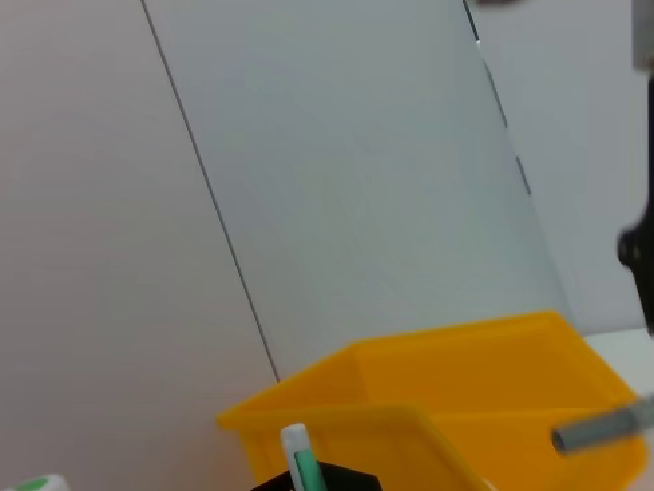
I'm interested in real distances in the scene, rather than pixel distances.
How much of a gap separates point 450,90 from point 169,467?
0.492 m

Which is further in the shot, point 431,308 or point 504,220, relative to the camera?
point 504,220

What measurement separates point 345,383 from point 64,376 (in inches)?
7.90

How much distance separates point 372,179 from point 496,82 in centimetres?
23.4

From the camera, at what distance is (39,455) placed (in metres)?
0.519

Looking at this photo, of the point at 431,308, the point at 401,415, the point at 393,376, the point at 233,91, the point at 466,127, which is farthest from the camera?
the point at 466,127

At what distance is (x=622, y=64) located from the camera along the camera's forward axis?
31.71 inches

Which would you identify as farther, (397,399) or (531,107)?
(531,107)

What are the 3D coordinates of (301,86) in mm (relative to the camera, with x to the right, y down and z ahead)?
(-23, -142, 726)

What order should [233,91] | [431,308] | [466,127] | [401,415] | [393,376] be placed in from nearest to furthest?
[401,415] < [393,376] < [233,91] < [431,308] < [466,127]

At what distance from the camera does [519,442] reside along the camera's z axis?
52.9 cm

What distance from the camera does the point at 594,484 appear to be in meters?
0.437

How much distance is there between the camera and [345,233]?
72.5 centimetres

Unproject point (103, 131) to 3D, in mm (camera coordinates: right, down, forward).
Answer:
(-162, -83, 592)

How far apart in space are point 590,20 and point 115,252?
52.5cm

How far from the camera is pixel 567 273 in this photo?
90.6cm

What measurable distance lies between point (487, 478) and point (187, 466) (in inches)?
8.23

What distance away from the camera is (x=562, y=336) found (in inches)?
19.44

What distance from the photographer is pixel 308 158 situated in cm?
71.4

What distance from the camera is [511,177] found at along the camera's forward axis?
0.900m

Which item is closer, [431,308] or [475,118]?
[431,308]

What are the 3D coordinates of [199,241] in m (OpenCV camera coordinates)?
(-0.098, -0.003, 0.626)

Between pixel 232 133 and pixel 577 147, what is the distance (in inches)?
15.38
